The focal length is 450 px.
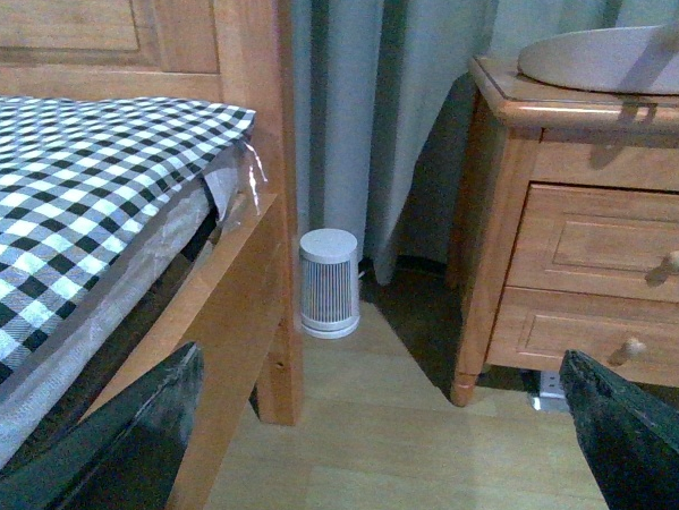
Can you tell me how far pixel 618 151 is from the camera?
1.618ft

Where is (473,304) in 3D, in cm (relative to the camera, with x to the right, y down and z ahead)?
(18.8, 6.9, 63.2)

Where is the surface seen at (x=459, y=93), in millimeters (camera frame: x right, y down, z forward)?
(223, -299, 843)

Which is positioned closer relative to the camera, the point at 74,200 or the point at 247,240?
the point at 74,200

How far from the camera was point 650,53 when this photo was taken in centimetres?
48.8

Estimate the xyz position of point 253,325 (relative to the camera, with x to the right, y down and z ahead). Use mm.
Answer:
(-78, 65, 410)

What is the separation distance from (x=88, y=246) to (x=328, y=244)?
0.642m

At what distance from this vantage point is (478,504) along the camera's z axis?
611 mm

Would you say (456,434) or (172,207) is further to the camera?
(456,434)

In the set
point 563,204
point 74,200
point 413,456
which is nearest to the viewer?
point 74,200

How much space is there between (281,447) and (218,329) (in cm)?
43.3

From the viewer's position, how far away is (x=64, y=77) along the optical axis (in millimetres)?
467

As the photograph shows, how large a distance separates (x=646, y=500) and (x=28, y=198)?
0.893 ft

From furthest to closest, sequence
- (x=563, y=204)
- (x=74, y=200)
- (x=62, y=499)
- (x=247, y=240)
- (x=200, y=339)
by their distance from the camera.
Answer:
(x=563, y=204) > (x=247, y=240) > (x=200, y=339) > (x=74, y=200) > (x=62, y=499)

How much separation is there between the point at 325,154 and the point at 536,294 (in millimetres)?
433

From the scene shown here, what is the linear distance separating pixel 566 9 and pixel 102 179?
30.45 inches

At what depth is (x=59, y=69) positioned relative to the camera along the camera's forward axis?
0.465m

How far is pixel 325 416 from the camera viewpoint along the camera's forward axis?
2.441 feet

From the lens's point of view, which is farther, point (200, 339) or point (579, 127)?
point (579, 127)

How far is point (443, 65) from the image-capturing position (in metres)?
0.822

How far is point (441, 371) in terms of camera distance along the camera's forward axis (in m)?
0.827

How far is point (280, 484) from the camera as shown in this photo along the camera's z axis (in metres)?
0.639

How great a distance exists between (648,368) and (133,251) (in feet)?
2.146
